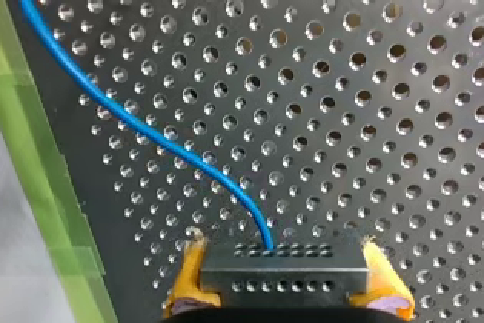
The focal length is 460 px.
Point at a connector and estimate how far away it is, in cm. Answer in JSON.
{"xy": [283, 279], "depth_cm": 10.9}
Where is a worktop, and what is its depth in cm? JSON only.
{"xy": [446, 114], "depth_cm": 25.7}
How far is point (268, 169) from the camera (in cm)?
28.8
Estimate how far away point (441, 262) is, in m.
0.295
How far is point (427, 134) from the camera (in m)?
0.259
